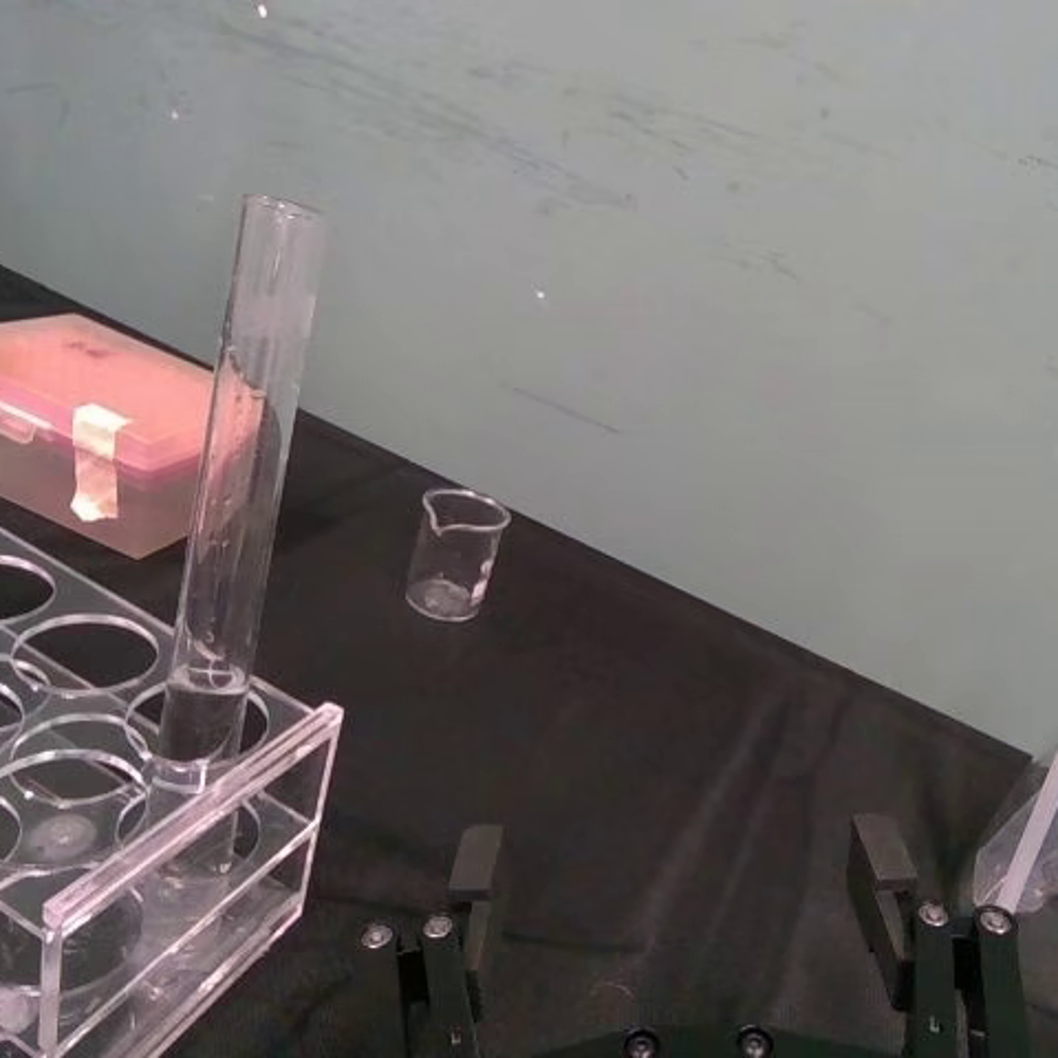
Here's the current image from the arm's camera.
How far does the test tube at x=283, y=232 extend at its longest?
13.0 centimeters, roughly.
Please tell me the depth of the test tube at x=283, y=232 as seen from the camera.
It's roughly 17.8 centimeters from the lens.
